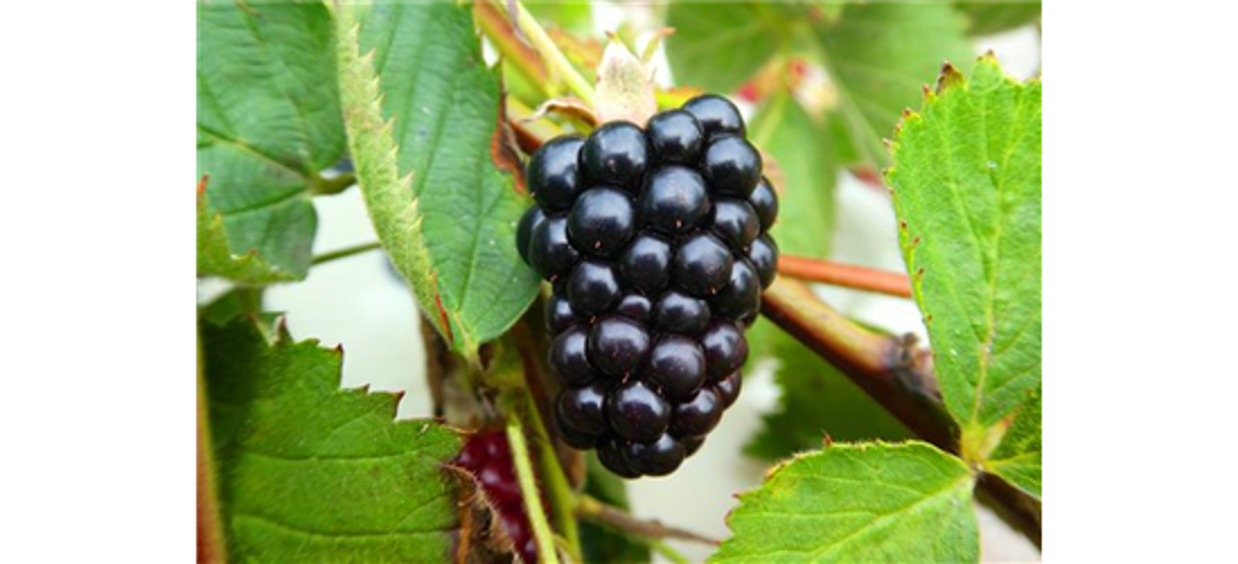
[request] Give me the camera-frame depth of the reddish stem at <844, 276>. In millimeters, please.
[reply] About 187 millimeters.
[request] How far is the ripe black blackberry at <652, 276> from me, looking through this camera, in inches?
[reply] I'd say 5.9 inches.
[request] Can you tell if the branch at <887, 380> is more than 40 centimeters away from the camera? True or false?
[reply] False
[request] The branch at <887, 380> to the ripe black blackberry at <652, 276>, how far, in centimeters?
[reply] Somewhere around 3.8 centimeters.
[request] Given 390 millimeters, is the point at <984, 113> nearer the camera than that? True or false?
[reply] True
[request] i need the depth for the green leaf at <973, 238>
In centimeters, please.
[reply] Depth: 16.1 centimeters.
